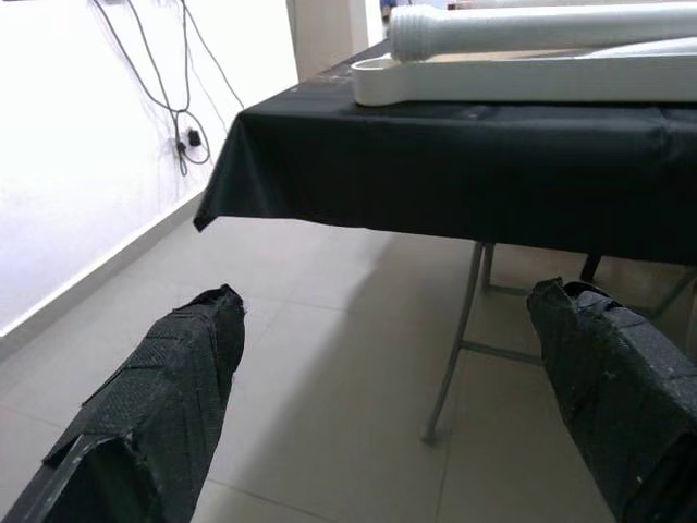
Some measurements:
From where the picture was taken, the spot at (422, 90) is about 37.9 cm away.
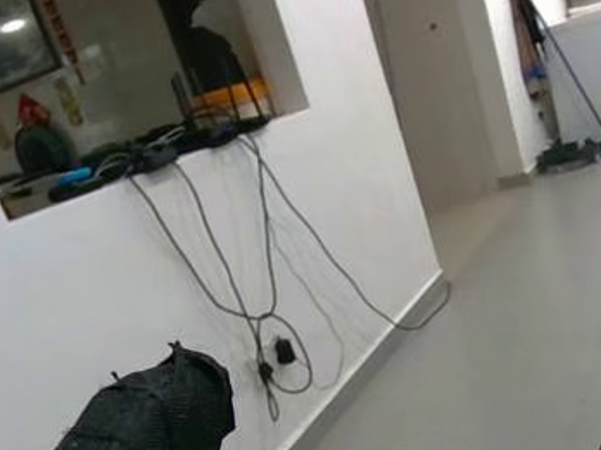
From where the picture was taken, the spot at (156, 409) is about 8.3 cm away.
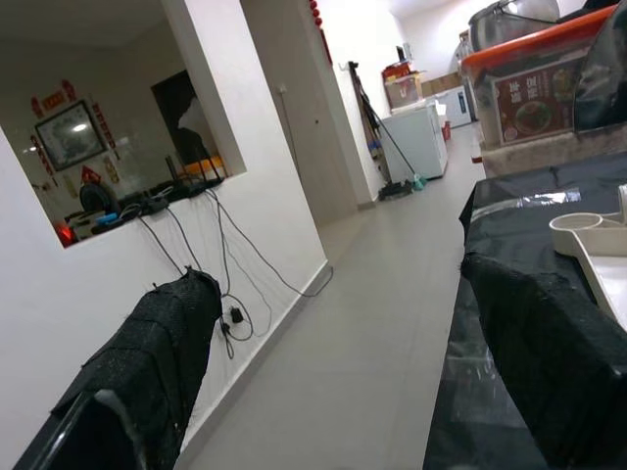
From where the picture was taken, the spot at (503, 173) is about 111.7 cm away.
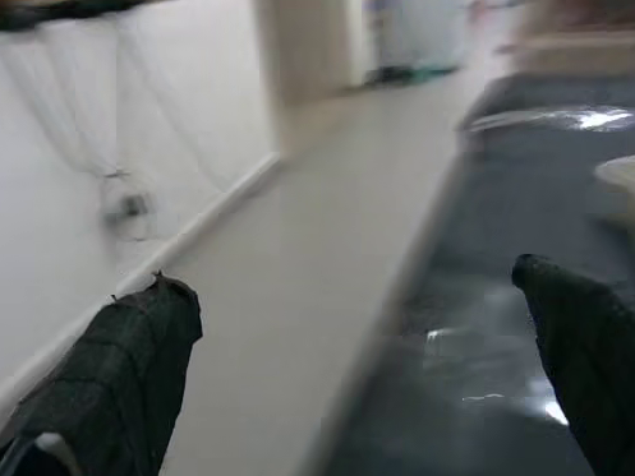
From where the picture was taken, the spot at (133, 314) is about 8.2 cm away.
